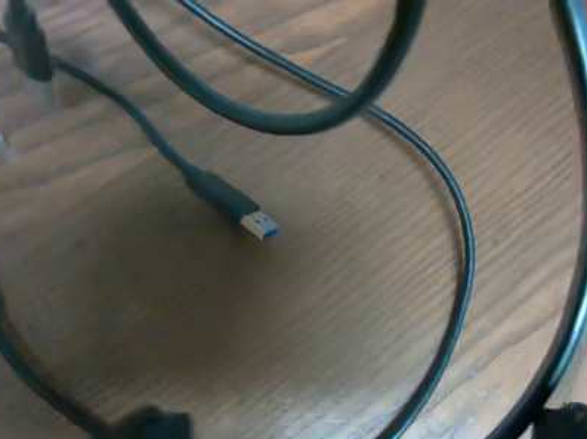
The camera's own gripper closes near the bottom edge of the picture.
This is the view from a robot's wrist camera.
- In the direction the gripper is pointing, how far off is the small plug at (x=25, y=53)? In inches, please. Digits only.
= 6.5
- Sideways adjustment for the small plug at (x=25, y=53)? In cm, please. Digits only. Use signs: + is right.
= -15.3
